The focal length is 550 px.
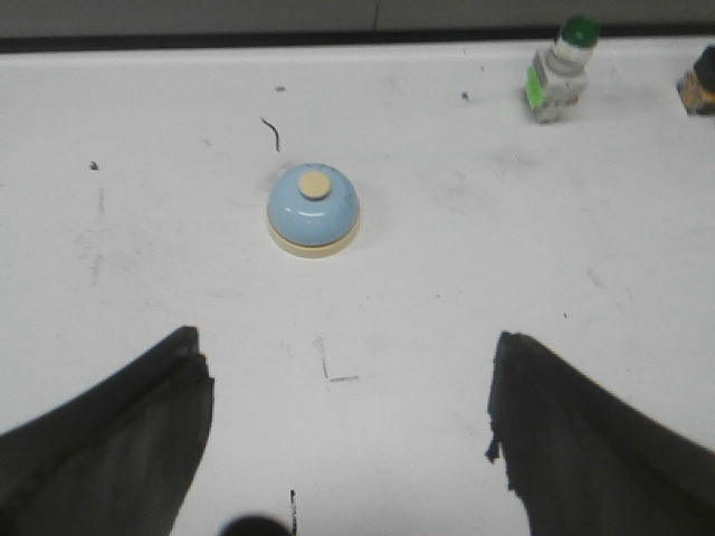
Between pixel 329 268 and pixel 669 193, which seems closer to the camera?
pixel 329 268

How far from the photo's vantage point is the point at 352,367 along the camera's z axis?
33.1 cm

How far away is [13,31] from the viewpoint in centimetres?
41.9

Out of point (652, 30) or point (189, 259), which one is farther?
point (652, 30)

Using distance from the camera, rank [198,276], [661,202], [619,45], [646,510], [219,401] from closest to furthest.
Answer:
[646,510] < [219,401] < [198,276] < [661,202] < [619,45]

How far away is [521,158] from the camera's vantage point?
411mm

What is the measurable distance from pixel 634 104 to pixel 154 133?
373 mm

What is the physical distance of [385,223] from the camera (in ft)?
1.246

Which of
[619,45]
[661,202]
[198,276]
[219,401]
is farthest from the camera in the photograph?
[619,45]

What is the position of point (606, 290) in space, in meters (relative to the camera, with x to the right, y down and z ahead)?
(0.163, 0.032, 0.364)

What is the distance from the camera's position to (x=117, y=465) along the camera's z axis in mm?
80

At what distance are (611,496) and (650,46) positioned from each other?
1.633ft

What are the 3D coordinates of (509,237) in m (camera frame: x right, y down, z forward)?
(0.105, -0.004, 0.379)

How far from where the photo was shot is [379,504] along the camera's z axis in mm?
297

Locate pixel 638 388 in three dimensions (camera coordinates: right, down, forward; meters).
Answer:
(0.169, 0.088, 0.334)

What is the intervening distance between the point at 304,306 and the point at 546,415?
0.857 feet

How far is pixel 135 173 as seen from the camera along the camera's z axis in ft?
1.257

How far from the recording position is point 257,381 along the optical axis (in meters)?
0.323

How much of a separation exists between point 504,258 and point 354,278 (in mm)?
103

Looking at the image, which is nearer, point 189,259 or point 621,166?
point 189,259

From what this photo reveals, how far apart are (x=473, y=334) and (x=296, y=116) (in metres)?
0.207

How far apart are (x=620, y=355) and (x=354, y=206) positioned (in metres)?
0.191

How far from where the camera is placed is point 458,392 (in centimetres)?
32.8
